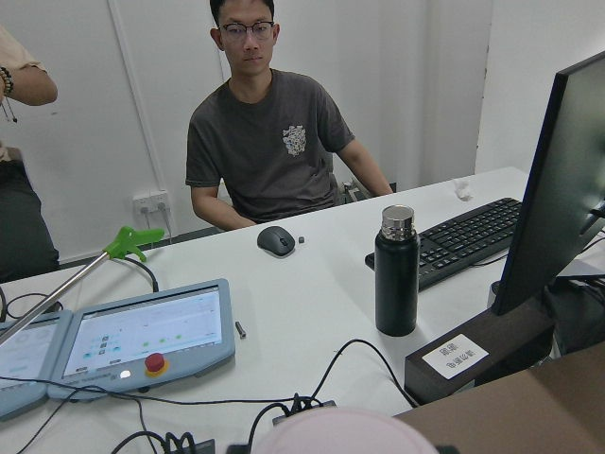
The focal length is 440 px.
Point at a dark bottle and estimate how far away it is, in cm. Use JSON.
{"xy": [398, 243], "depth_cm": 66.3}
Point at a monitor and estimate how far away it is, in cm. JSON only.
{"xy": [561, 213], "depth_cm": 54.9}
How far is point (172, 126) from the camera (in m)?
2.142
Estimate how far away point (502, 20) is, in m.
1.653
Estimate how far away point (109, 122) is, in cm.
203.3
